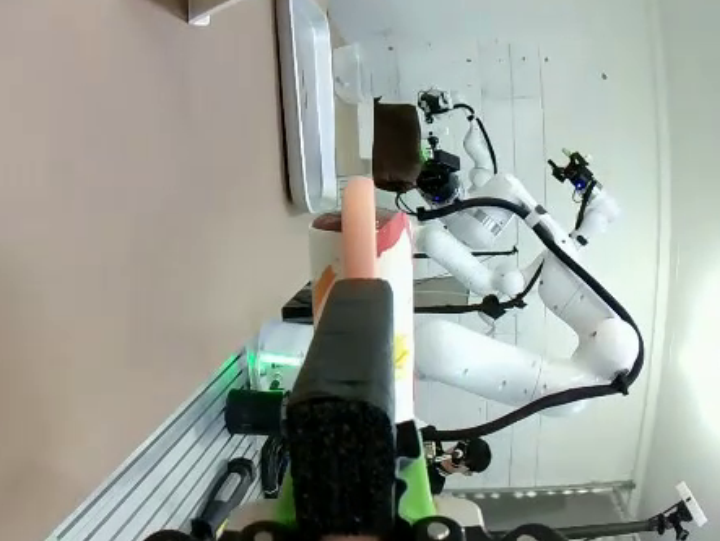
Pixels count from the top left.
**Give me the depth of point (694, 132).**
10.3 feet from the camera.

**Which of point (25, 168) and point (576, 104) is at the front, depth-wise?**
I'd say point (25, 168).

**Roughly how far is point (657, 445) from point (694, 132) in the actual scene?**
Straight line: 7.3 feet.

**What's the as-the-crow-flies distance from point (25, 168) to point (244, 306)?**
I'd say 1.3 feet.

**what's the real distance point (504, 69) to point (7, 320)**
roughly 13.1 feet

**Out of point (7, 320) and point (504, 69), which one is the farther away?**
Point (504, 69) lies farther out.

